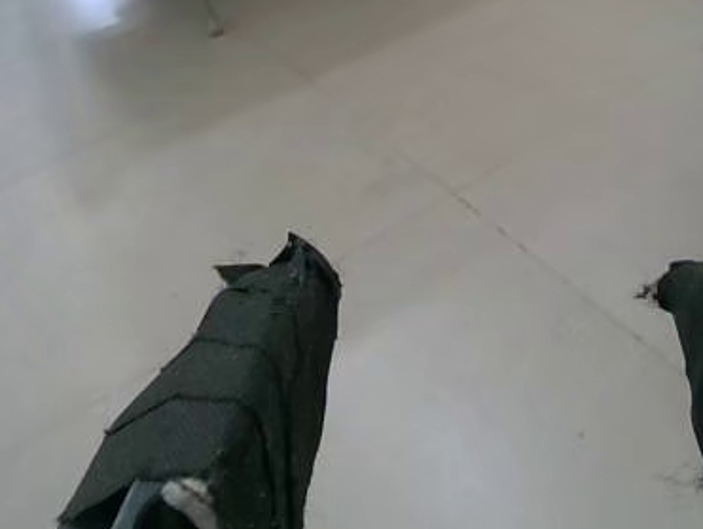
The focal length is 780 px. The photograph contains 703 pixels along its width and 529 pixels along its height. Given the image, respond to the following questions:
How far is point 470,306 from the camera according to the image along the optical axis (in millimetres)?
810

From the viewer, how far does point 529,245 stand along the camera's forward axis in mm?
844

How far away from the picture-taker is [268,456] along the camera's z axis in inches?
2.96

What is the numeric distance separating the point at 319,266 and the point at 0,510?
32.52 inches

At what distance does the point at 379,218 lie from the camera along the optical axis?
94.9cm

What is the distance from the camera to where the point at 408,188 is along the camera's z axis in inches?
38.35

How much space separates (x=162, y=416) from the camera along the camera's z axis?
0.071m

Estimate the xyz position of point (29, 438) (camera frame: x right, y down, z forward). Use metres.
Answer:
(-0.327, 0.177, 0.874)

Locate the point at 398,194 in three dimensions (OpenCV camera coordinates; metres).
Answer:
(0.061, -0.088, 0.973)

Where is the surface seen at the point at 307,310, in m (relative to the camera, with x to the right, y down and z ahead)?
(-0.005, 0.005, 0.092)

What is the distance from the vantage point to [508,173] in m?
0.936

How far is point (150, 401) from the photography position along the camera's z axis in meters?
0.073

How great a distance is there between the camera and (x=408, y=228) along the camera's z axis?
36.17 inches
